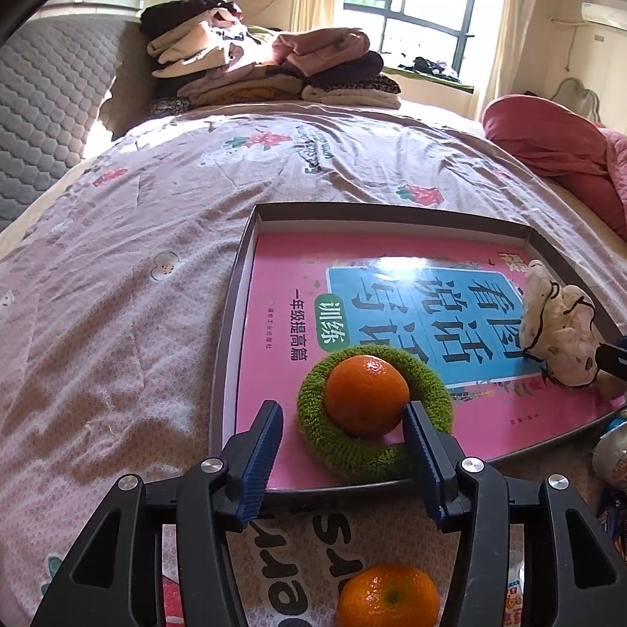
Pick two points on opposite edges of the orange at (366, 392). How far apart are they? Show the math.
Actual size: about 3.6 cm
Endpoints: (349, 434), (381, 359)
Size in pixels = sqrt((381 - 349)^2 + (434 - 359)^2) = 82 px
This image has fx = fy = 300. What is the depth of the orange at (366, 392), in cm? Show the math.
Distance from the camera = focal length * actual size / size in pixels = 300 * 3.6 / 82 = 13.2 cm
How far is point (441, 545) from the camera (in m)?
0.11
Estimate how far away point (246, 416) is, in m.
0.14
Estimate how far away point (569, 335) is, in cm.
15.0
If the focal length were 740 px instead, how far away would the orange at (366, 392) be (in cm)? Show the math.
Distance from the camera = focal length * actual size / size in pixels = 740 * 3.6 / 82 = 32.5 cm
